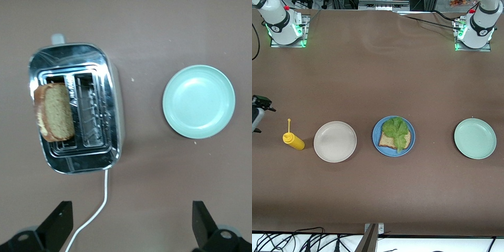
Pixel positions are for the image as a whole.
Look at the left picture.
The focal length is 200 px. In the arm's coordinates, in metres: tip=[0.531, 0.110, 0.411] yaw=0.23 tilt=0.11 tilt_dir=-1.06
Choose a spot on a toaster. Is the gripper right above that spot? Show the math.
Toaster: at (110, 105)
Spot straight below the gripper: (137, 121)
Error right in the image: about -0.048 m
Error up in the image: about 0.062 m
Image right, in the arm's axes = (cos(yaw), sin(yaw)) = (cos(0.23), sin(0.23)) = (0.974, 0.228)
Image up, in the arm's axes = (-sin(yaw), cos(yaw)) = (-0.228, 0.974)
Move = error right * image right + error up * image up = -0.048 * (0.974, 0.228) + 0.062 * (-0.228, 0.974) = (-0.061, 0.049) m
Target = tip + move = (0.531, 0.110) + (-0.061, 0.049) = (0.470, 0.159) m
Length of the move = sqrt((-0.061)^2 + 0.049^2) = 0.078 m
Lined up (within 0.02 m)? 0.078 >= 0.02, so no
